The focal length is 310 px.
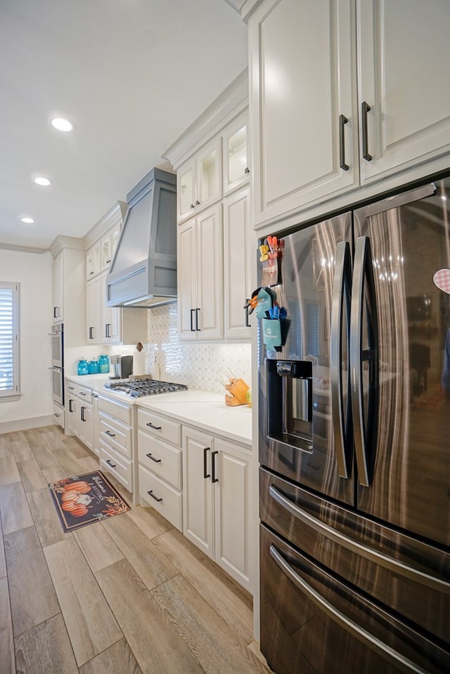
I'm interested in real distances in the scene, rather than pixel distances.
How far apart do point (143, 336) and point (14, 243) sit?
2.87m

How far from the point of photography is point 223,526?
1.72 meters

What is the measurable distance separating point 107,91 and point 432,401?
2329mm

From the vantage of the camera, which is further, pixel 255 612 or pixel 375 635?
pixel 255 612

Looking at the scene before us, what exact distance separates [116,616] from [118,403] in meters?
1.52

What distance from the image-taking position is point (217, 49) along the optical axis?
1641 millimetres

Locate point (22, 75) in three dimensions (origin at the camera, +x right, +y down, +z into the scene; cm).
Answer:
(-114, -148, 177)

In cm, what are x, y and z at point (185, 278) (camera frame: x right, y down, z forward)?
(-31, -47, 249)

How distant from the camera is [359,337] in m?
0.89

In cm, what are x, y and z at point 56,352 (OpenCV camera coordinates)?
(-260, 24, 484)

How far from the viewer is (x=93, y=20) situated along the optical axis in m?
1.47

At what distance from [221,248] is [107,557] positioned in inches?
85.3

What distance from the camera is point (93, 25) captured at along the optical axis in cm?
149

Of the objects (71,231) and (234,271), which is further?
(71,231)

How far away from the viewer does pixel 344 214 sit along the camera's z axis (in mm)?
984

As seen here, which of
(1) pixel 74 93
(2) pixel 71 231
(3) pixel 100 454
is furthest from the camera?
(2) pixel 71 231

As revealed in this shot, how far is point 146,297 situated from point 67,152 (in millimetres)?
1287

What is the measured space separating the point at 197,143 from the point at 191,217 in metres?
0.52

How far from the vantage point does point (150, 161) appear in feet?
8.81

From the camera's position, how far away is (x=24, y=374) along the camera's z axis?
5.01 meters

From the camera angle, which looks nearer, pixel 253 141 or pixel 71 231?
pixel 253 141

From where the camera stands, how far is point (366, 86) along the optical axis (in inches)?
36.2

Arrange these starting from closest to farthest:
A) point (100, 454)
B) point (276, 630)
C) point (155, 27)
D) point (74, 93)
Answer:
point (276, 630) → point (155, 27) → point (74, 93) → point (100, 454)
